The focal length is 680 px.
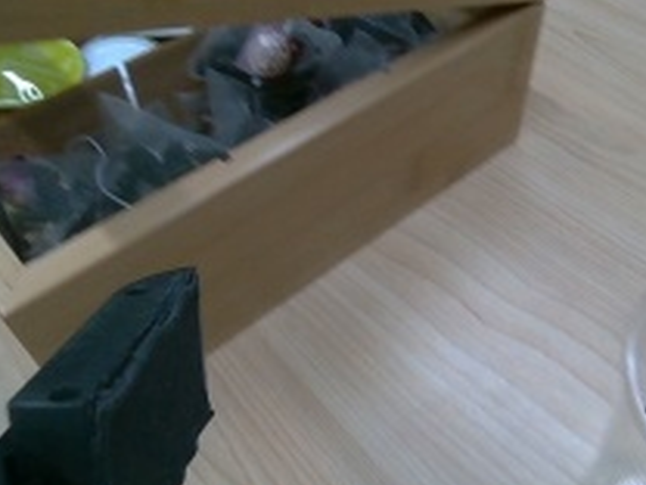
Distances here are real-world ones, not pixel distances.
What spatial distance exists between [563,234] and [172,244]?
0.17 meters

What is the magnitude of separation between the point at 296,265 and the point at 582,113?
0.18 metres

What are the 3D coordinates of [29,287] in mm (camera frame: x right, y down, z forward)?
(-79, 12, 189)

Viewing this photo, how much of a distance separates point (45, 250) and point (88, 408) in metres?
0.17

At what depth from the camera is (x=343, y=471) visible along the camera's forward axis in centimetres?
22.7

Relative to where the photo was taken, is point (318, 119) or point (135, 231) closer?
point (135, 231)

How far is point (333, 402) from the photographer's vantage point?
24.3 cm

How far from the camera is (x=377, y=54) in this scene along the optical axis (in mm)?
274

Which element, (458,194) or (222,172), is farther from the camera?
(458,194)

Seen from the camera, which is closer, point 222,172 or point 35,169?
point 222,172

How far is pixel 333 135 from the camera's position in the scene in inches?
9.14

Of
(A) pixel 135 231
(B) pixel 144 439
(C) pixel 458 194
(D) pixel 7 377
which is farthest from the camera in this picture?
(C) pixel 458 194

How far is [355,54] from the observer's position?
0.27 m

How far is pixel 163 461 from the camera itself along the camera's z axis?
8.0 centimetres

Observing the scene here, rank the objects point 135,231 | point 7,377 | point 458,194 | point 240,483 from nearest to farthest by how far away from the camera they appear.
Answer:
point 135,231 < point 240,483 < point 7,377 < point 458,194

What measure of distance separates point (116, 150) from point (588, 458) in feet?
0.63

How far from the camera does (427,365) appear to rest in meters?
0.25

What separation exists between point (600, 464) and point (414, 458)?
0.06m

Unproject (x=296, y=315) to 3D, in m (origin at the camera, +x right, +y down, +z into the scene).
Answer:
(-0.010, 0.029, 0.268)

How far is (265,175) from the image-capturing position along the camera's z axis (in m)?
0.22

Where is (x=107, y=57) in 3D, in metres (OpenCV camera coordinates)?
(-0.087, -0.075, 0.283)

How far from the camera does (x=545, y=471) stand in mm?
221

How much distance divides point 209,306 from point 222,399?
35mm
